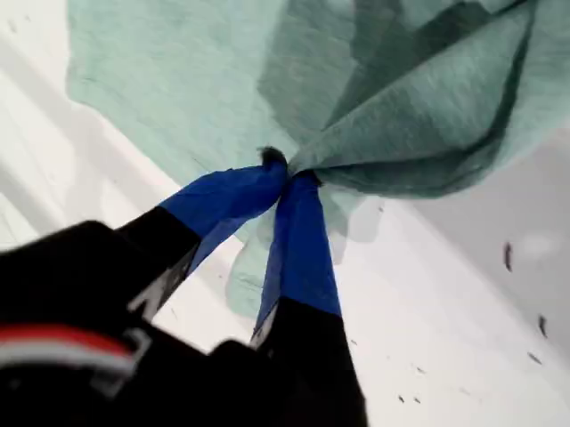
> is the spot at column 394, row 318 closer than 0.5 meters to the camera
Yes
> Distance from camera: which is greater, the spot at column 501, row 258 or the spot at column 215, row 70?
The spot at column 215, row 70 is deeper.
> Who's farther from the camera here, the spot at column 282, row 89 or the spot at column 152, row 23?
My answer is the spot at column 152, row 23.
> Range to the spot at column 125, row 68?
Looks like 0.304 meters.
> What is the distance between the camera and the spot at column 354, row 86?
0.201 meters or so.
